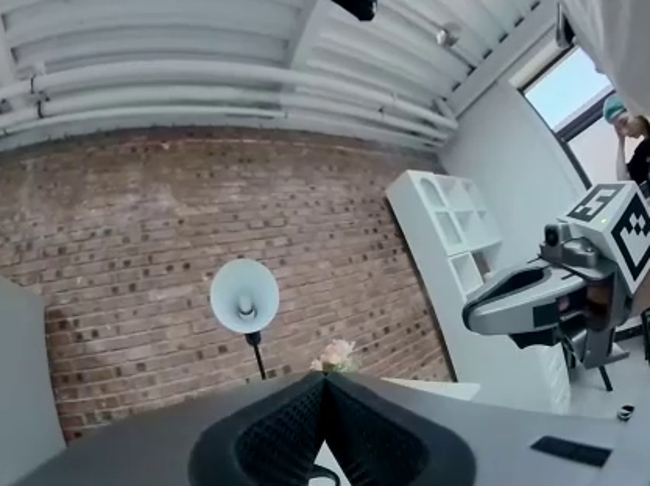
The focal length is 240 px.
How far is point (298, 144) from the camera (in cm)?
165.2
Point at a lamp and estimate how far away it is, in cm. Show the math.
Pixel: (243, 288)
Edges: (212, 310), (270, 322)
Span in pixels = √((270 - 212)² + (322 - 310)²) = 59 px
Physical span ≈ 12.7 cm
Depth = focal length × physical span / span in pixels = 240 × 12.7 / 59 = 51.7 cm
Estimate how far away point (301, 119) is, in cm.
160.9
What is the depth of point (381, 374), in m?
1.247
